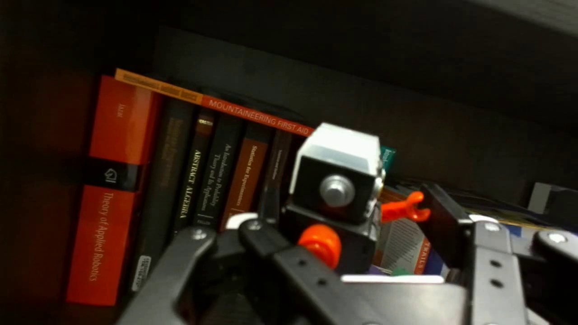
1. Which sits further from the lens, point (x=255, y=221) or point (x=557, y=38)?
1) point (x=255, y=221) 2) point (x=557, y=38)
2
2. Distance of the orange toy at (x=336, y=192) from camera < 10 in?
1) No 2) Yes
2
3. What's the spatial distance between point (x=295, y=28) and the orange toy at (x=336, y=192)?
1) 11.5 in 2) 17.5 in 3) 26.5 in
1
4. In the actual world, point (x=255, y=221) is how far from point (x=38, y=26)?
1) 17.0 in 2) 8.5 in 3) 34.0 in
2
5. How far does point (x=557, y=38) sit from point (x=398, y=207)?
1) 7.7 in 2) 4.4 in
1
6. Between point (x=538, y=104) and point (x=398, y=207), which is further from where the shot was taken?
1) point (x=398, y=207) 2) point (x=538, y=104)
2
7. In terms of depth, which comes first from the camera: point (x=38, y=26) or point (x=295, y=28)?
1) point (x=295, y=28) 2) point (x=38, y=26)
2
